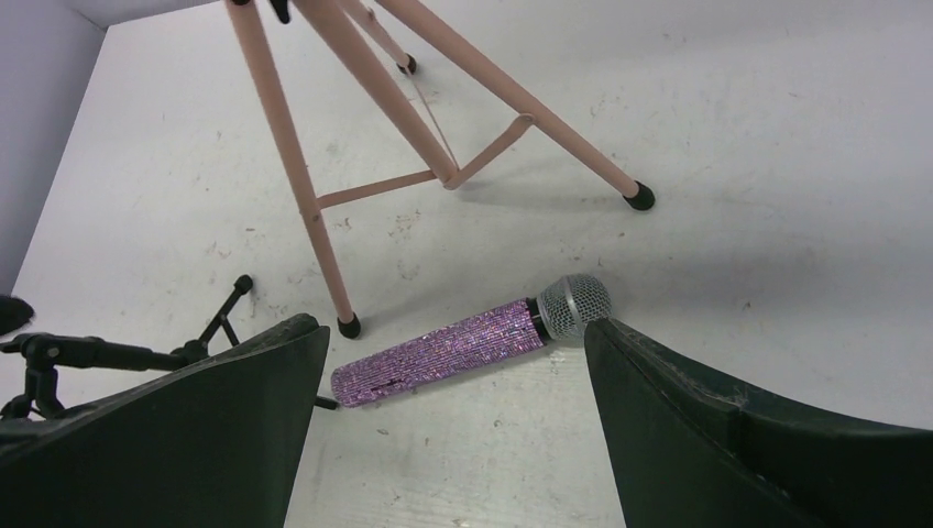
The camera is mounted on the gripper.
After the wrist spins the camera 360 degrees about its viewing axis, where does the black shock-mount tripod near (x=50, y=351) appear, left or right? left
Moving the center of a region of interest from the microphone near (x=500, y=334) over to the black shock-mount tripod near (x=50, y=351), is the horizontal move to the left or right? left
